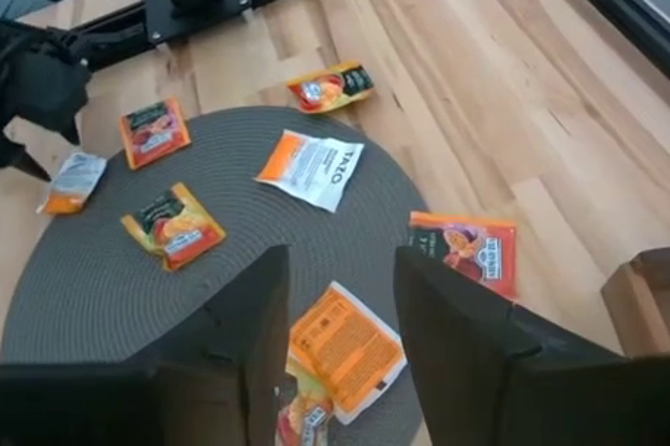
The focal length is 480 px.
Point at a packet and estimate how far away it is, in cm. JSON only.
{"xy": [173, 226], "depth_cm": 41.3}
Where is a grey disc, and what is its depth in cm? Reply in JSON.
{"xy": [97, 301], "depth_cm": 40.0}
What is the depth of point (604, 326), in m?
0.301
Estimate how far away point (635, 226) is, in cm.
32.7
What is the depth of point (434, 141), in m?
0.404
